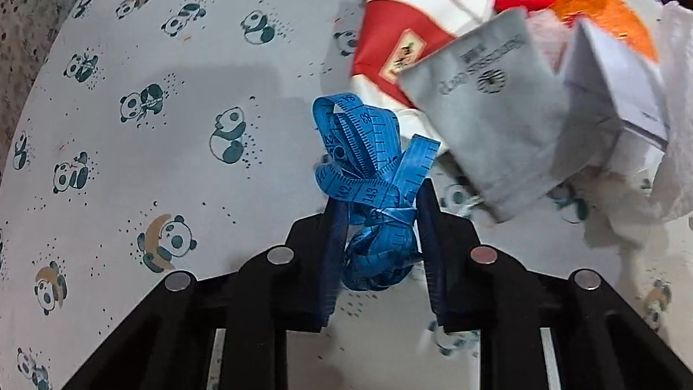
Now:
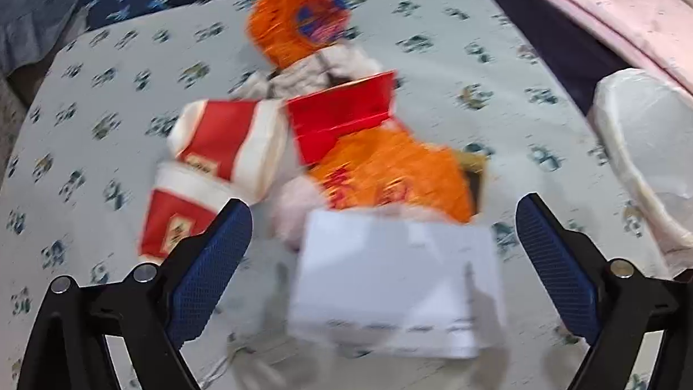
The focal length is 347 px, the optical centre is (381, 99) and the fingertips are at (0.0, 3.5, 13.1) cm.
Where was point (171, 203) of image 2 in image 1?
[405, 16]
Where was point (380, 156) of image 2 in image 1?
[612, 11]
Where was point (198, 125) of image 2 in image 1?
out of view
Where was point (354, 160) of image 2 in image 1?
[585, 11]
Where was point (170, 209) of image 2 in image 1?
[403, 23]
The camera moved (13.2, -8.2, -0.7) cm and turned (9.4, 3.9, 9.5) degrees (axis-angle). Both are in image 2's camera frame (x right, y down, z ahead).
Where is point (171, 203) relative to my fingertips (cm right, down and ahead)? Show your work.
In image 1: (405, 16)
Lens distortion: too large to triangulate
Depth: about 19.0 cm
Right of the camera: about -13.8 cm
Down from the camera: about 6.8 cm
Offset = (right, down, depth) - fingertips = (-13.8, 6.8, 19.0) - (0.0, 3.5, 13.1) = (-13.8, 3.3, 5.9) cm
Would the fingertips close on that exact spot? no
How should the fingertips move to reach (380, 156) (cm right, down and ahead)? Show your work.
In image 1: (612, 11)
Lens distortion: too large to triangulate
Depth: about 20.8 cm
Right of the camera = (x - centre x) * depth / focal length = (380 - 381) * 20.8 / 347 = -0.1 cm
Down from the camera = (y - centre y) * depth / focal length = (156 - 99) * 20.8 / 347 = 3.4 cm
Offset = (right, down, depth) - fingertips = (-0.1, 3.4, 20.8) - (0.0, 3.5, 13.1) = (-0.1, -0.1, 7.7) cm
Would the fingertips close on that exact spot? no
